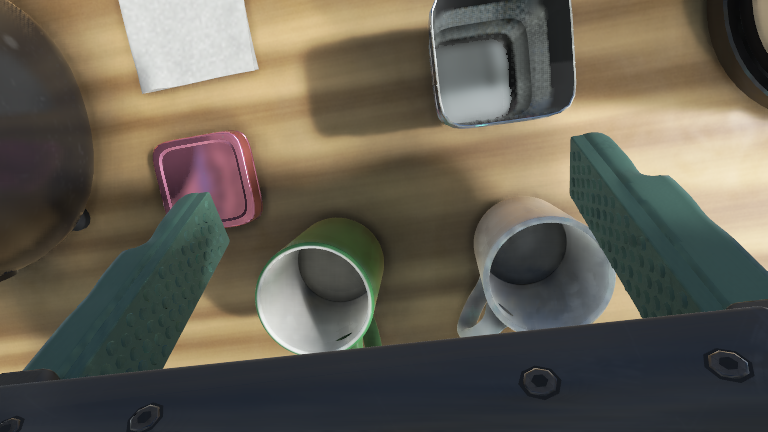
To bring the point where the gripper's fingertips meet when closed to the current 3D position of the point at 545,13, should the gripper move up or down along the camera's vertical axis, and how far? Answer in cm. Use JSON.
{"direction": "up", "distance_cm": 11.8}

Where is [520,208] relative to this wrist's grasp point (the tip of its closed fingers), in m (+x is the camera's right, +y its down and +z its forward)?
(0.093, 0.002, 0.181)

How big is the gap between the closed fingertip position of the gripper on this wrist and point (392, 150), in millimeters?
241

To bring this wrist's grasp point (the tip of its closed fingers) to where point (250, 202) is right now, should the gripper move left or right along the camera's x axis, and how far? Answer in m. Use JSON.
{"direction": "left", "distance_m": 0.108}

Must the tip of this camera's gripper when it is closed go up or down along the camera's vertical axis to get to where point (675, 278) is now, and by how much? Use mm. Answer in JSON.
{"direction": "down", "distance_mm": 18}

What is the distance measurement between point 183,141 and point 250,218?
80 mm

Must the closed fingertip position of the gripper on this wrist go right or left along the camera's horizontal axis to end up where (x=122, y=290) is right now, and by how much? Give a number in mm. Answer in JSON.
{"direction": "left", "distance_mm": 62}

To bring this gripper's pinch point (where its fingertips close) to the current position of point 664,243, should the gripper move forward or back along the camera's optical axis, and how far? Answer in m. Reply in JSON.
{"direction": "back", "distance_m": 0.059}

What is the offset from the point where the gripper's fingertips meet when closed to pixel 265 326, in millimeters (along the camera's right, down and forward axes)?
(-80, 81, 171)

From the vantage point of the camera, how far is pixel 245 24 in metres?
0.377

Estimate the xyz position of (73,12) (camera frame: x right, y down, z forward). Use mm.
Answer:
(-249, -163, 391)

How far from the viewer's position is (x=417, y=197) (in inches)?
15.53

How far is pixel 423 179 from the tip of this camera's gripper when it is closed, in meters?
0.242

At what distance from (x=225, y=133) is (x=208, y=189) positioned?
0.048m

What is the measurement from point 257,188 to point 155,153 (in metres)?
0.084

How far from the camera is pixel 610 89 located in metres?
0.365

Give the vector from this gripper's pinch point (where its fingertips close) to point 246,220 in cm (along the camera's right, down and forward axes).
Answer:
(-11.2, 1.1, 24.0)

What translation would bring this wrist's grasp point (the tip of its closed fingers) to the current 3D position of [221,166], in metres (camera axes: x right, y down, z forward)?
(-0.130, -0.032, 0.234)

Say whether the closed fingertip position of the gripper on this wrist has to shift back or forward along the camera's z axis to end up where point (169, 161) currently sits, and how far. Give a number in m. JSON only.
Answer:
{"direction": "forward", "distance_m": 0.237}

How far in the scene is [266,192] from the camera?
40.5 cm
